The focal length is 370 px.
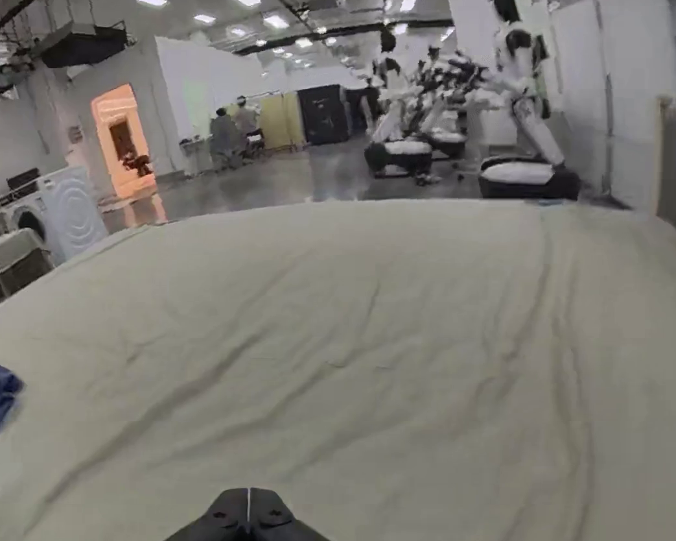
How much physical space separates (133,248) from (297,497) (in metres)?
0.998

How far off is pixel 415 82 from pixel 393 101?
1.047ft

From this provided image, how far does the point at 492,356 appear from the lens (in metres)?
0.401

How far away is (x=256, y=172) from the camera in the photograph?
230.87 inches

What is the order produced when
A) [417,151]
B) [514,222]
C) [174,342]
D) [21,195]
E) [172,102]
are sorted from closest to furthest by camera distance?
[174,342] → [514,222] → [21,195] → [417,151] → [172,102]

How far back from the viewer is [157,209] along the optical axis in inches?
177.68

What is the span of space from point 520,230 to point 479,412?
596mm

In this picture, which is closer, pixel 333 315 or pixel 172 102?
pixel 333 315

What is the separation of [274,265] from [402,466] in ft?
1.642

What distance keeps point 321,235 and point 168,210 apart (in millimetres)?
4093

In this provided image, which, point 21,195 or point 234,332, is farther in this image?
point 21,195

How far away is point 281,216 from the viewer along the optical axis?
1.078 metres

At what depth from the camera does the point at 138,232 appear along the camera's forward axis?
1192 millimetres

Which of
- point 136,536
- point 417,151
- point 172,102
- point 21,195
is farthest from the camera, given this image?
point 172,102

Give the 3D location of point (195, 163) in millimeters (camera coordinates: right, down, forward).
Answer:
(-2701, -2216, 6774)

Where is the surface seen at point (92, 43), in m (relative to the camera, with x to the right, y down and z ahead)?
(-4.084, -4.497, 4.984)

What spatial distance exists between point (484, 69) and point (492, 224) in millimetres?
1737

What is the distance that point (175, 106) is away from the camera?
20.775 ft

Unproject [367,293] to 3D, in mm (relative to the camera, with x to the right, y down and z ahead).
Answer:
(46, 34, 562)

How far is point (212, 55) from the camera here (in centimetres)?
731.7

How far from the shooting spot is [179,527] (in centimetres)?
21.6

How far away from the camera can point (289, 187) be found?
428.1 cm

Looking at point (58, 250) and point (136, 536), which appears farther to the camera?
point (58, 250)
